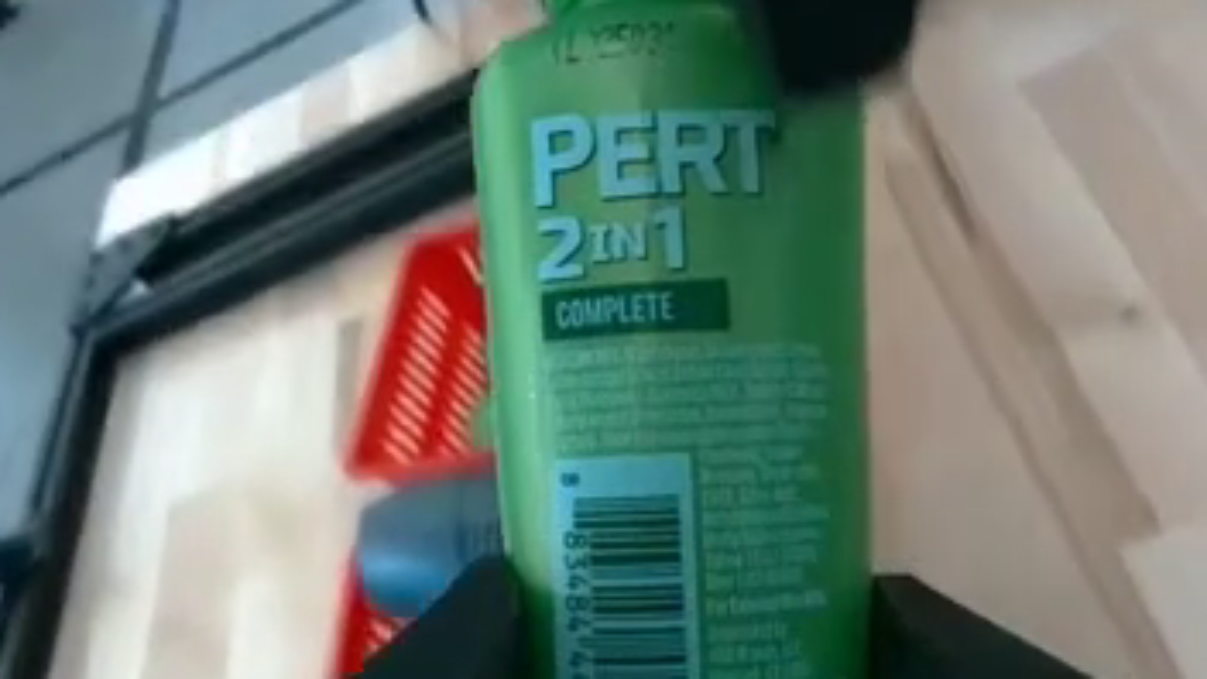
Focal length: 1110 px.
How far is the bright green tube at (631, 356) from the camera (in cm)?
10.5
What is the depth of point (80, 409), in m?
0.53
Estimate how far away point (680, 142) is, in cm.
10.0
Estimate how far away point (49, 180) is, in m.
3.10
